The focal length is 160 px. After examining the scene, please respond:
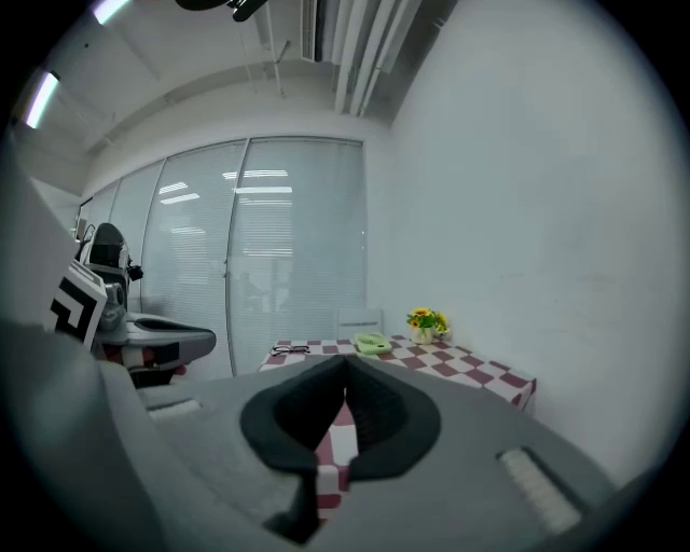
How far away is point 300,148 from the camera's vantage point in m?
1.203

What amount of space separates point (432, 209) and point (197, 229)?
1.729 metres

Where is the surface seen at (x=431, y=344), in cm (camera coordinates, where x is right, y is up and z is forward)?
(38.8, -31.1, 66.0)

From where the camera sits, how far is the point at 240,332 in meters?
1.099

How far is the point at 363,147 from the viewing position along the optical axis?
1.278 m

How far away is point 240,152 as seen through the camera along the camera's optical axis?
1119 mm

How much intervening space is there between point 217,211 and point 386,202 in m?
1.410

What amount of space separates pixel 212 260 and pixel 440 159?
1.680 m

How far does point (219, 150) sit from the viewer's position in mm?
1085

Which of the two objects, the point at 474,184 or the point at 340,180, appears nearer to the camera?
the point at 474,184

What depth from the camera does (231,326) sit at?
108.9cm

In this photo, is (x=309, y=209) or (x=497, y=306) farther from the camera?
(x=309, y=209)

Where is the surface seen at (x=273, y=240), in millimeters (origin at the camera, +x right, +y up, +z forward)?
(-551, 265, 1155)

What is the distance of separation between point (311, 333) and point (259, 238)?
82.3 cm

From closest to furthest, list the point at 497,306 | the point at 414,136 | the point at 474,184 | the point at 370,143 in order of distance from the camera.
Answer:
the point at 497,306, the point at 474,184, the point at 414,136, the point at 370,143

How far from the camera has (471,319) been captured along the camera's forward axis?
55.3 cm

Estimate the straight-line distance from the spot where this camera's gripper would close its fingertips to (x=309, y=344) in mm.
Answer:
653

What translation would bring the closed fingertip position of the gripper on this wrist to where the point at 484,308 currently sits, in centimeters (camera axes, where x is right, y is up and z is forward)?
(52.8, -7.1, 39.3)

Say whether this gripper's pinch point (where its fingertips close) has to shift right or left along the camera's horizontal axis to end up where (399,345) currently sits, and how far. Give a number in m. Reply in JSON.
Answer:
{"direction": "right", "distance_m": 0.244}

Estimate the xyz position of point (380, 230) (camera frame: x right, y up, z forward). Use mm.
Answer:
(270, 367, 1262)

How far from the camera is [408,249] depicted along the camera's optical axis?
3.453 ft

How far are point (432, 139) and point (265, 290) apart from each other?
58.98 inches

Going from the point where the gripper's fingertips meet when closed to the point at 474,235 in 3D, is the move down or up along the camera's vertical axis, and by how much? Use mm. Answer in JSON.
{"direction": "up", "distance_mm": 217}

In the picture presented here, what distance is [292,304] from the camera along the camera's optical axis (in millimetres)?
1165

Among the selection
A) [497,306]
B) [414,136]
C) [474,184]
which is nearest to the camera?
[497,306]

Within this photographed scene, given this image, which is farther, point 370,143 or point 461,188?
point 370,143

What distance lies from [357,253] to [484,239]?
2.839ft
